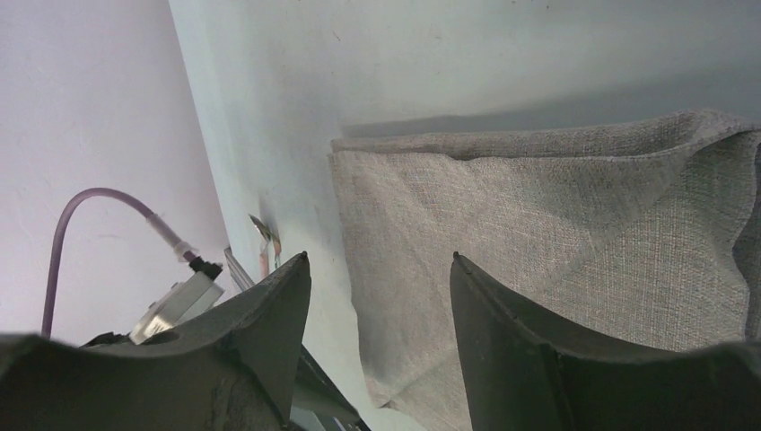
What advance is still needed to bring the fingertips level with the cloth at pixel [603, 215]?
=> ~1.2 cm
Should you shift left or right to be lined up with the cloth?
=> right
